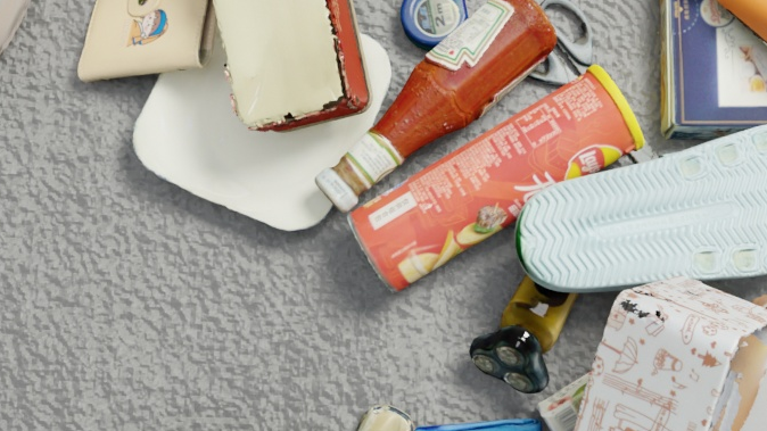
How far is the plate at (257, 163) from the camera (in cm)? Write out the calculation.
Edge pixels: (133, 127), (371, 127)
Physical span parallel to the image plane ≈ 18.1 cm
Apparent span = 371 − 133 = 238 px
Focal length ≈ 1040 px
Distance from the camera = focal length × physical span / apparent span = 1040 × 18.1 / 238 = 79.1 cm
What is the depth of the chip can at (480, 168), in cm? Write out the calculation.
Edge pixels: (364, 254), (626, 99)
Physical span parallel to the image plane ≈ 22.2 cm
Apparent span = √((626 − 364)² + (254 − 99)²) = 304 px
Distance from the camera = focal length × physical span / apparent span = 1040 × 22.2 / 304 = 75.9 cm
